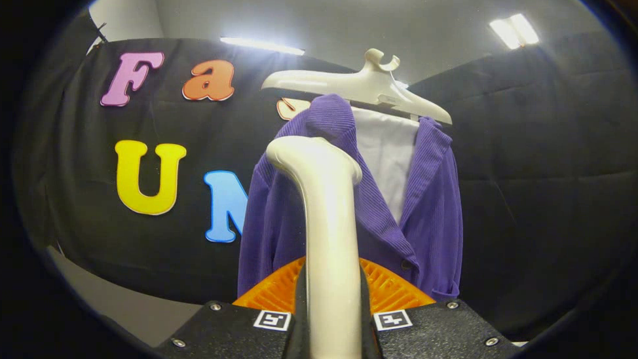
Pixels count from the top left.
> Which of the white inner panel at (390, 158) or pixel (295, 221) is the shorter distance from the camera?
pixel (295, 221)
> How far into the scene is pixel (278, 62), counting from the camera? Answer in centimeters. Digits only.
87.1
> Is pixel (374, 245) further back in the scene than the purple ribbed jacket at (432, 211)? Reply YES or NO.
NO
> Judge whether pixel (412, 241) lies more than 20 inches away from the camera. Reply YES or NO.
NO
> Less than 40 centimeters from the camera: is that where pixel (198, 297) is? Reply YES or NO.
NO
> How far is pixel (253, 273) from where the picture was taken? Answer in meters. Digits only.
0.243
